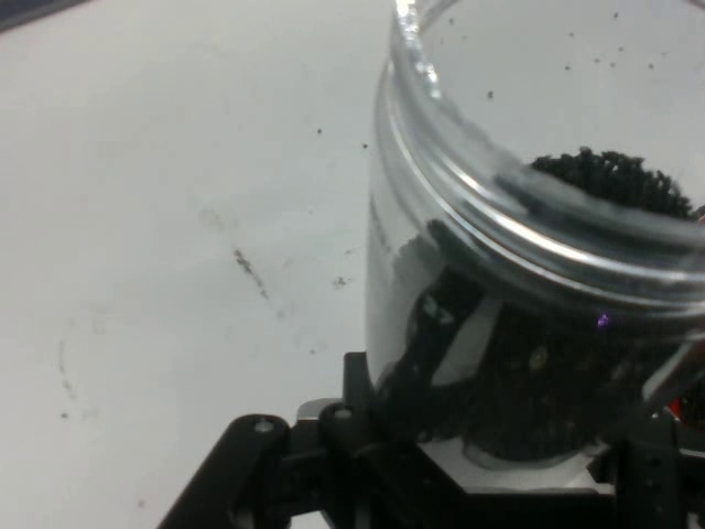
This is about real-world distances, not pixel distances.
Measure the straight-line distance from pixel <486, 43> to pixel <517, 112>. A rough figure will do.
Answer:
0.05 m
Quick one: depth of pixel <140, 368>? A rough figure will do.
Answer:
0.37 m
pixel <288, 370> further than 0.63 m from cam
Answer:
no
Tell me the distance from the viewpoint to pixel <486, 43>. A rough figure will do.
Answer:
0.42 m
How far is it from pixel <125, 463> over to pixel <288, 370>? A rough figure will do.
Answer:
0.10 m
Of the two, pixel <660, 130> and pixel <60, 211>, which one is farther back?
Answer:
pixel <60, 211>
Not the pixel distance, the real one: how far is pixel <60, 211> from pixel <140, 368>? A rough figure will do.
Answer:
0.13 m
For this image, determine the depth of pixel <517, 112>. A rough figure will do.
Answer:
0.39 m
